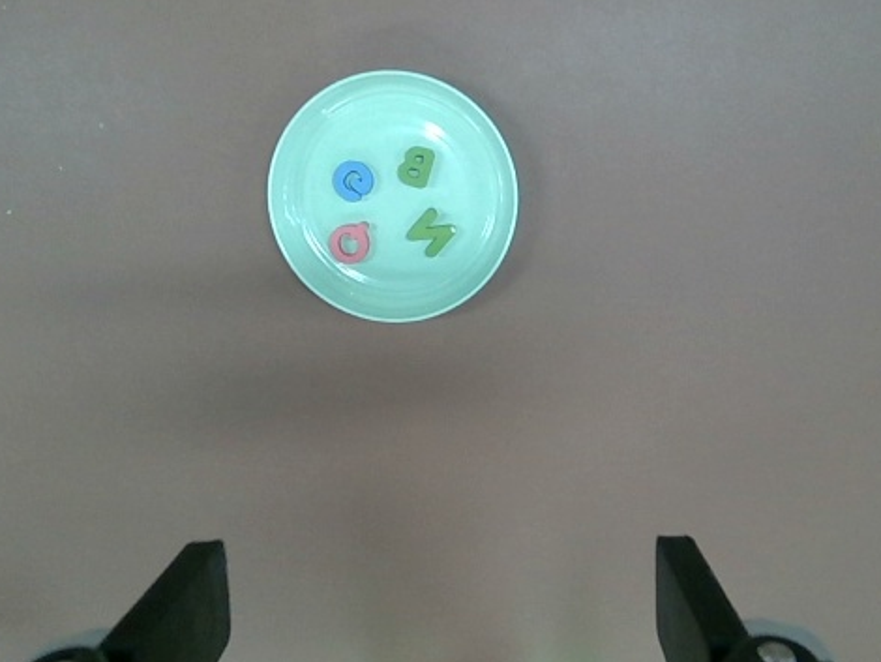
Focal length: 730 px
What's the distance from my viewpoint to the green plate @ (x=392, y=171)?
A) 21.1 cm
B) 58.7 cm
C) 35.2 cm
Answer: B
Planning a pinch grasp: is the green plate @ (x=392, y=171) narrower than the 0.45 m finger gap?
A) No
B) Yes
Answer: B
